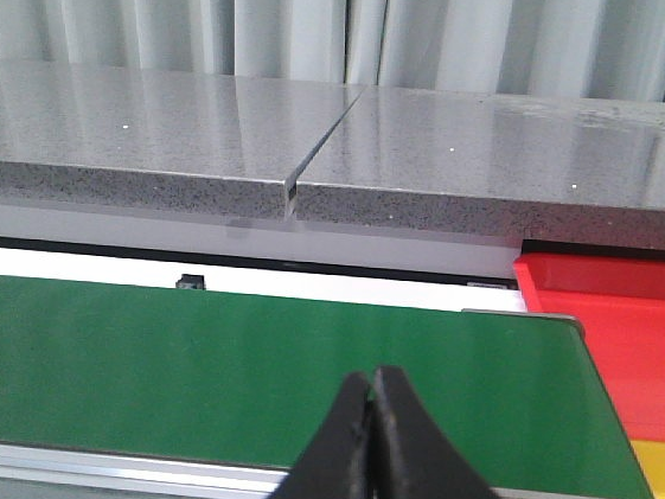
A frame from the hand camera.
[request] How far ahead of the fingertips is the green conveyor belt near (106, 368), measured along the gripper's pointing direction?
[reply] 6.9 in
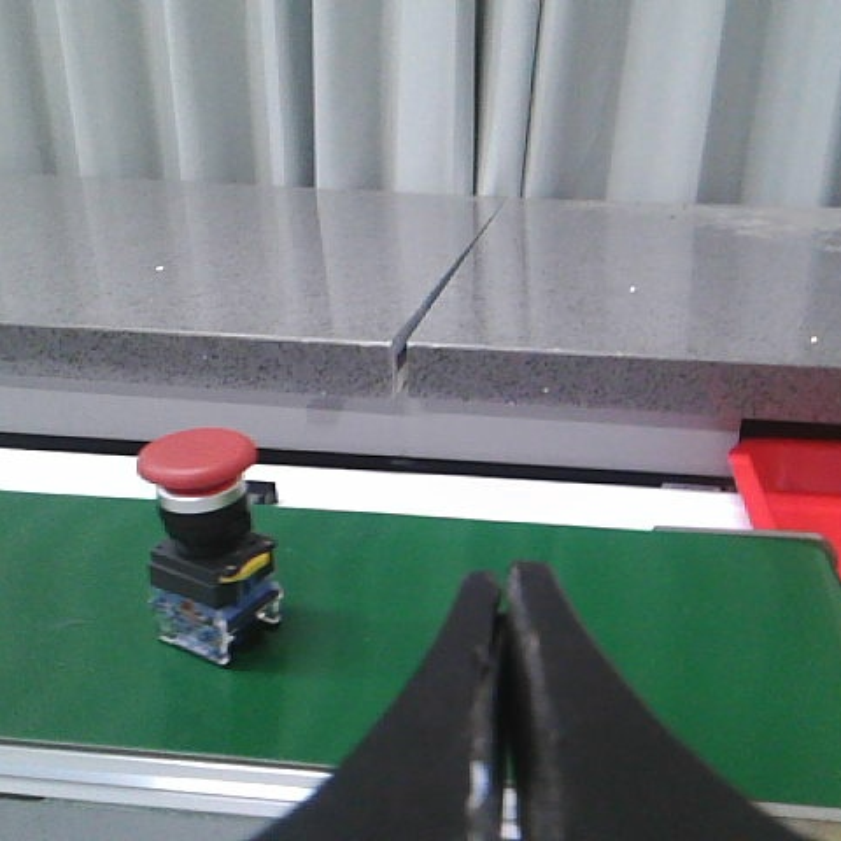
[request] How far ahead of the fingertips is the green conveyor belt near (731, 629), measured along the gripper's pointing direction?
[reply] 6.9 in
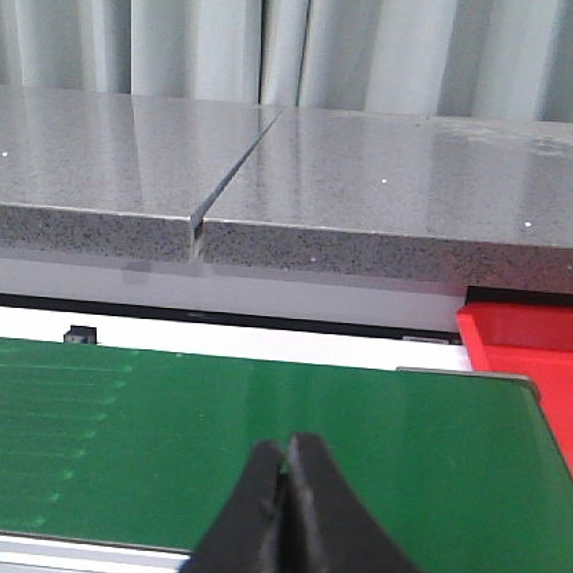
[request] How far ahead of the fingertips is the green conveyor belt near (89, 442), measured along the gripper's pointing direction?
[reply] 6.8 in
